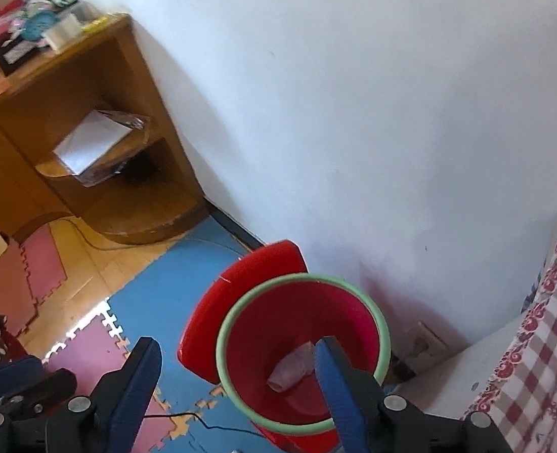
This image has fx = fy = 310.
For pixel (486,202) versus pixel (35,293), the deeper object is pixel (35,293).
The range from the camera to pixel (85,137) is 85.5 centimeters.
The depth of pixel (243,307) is 46.9 centimeters.
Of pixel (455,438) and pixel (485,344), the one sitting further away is pixel (485,344).
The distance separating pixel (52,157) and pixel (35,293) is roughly 66.8 centimeters.
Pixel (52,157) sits 85.0 centimeters from the camera.
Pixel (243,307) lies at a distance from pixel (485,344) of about 37.4 centimeters.
